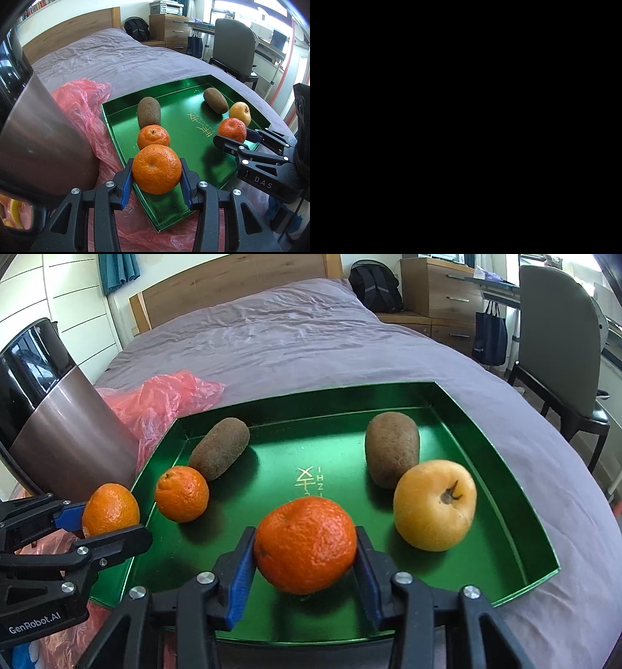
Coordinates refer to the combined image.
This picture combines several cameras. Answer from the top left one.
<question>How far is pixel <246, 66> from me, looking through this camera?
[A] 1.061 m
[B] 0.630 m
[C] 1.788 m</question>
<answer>B</answer>
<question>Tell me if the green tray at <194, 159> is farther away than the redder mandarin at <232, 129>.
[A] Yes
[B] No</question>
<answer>A</answer>
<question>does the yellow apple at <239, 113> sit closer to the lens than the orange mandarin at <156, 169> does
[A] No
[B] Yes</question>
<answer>A</answer>
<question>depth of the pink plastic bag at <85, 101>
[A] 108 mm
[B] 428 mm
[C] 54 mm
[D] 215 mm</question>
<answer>D</answer>
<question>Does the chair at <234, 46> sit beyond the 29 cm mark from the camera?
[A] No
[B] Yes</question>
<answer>B</answer>
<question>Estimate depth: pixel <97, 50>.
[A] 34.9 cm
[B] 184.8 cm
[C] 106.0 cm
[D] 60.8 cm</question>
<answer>D</answer>
